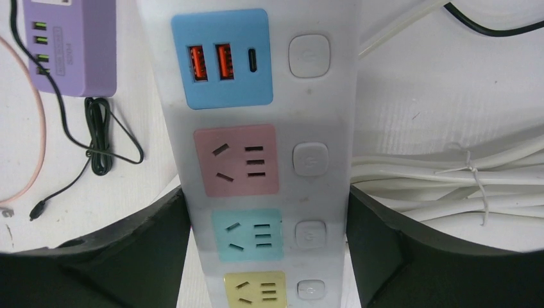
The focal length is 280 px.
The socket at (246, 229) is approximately 30 mm in width.
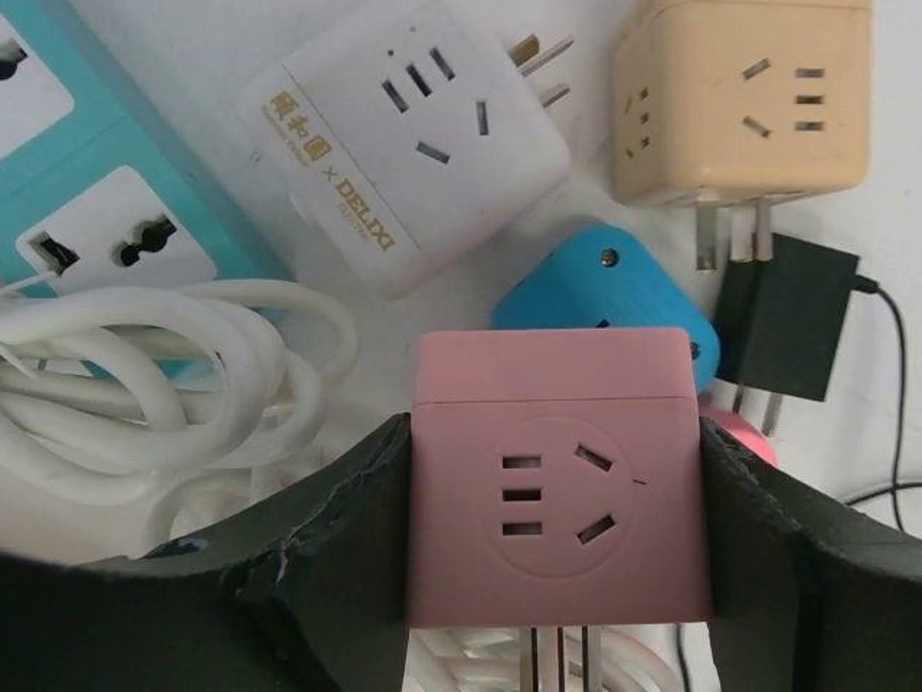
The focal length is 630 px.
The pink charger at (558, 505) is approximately 52 mm in width.
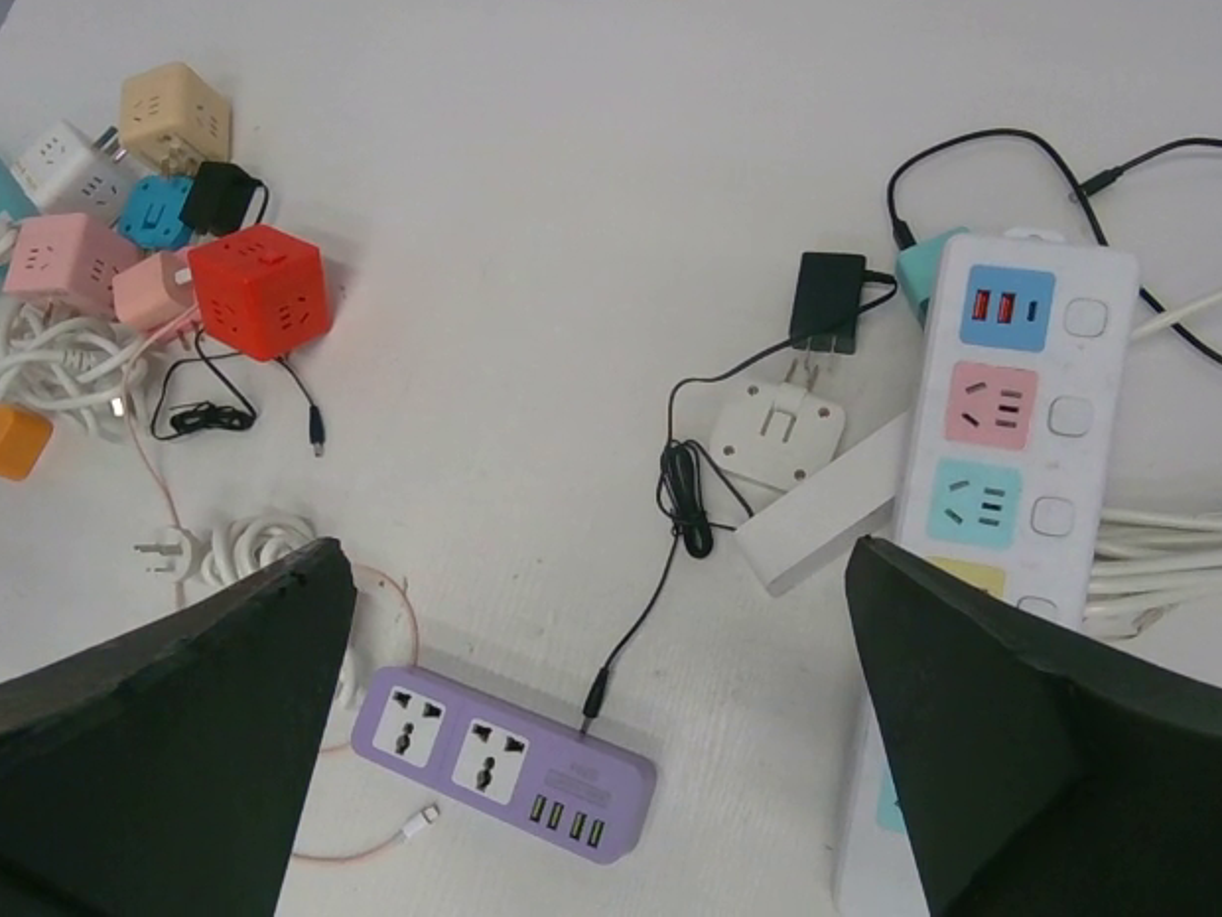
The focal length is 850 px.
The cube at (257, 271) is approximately 78 mm in width.
